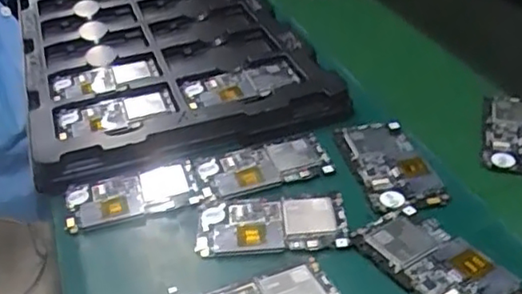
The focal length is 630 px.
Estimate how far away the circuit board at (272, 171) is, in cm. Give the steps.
Endpoints: (200, 189), (330, 158)
Actual size ≈ 12.7 cm
Apparent size = √((330 - 200)² + (189 - 158)²) = 134 px
Distance = focal length × actual size / apparent size = 630 × 12.7 / 134 = 59.7 cm
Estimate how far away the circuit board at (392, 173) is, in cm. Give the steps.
Endpoints: (335, 130), (449, 201)
Actual size ≈ 12.4 cm
Apparent size = √((449 - 335)² + (201 - 130)²) = 134 px
Distance = focal length × actual size / apparent size = 630 × 12.4 / 134 = 58.3 cm
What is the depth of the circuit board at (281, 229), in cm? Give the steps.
Endpoints: (198, 230), (347, 221)
Actual size ≈ 12.7 cm
Apparent size = √((347 - 198)² + (230 - 221)²) = 149 px
Distance = focal length × actual size / apparent size = 630 × 12.7 / 149 = 53.7 cm
